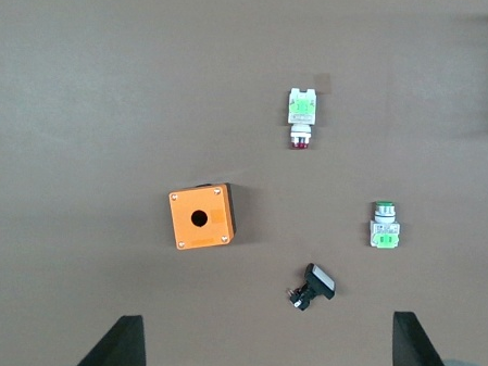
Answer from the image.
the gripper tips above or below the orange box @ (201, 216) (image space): below
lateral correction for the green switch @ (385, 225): right
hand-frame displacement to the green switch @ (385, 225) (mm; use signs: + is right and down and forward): [132, 60, 421]
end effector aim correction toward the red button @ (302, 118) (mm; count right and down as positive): [16, -88]
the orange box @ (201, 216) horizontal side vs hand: left
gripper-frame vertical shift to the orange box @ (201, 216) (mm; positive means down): 42
